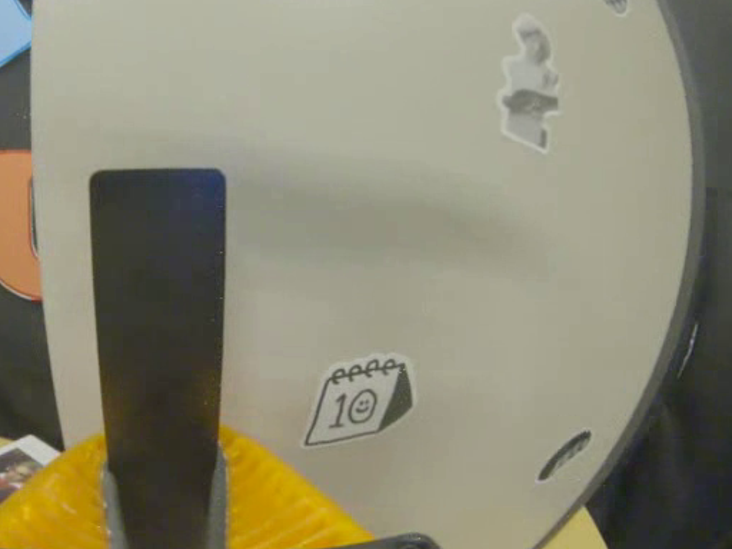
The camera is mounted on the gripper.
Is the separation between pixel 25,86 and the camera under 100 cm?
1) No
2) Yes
2
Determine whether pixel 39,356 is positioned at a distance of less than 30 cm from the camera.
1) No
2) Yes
1
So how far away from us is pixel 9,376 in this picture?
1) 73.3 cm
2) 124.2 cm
1
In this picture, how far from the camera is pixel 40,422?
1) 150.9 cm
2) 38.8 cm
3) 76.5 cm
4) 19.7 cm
3
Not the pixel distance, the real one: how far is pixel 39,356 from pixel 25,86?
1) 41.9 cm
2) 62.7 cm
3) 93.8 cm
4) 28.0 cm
2
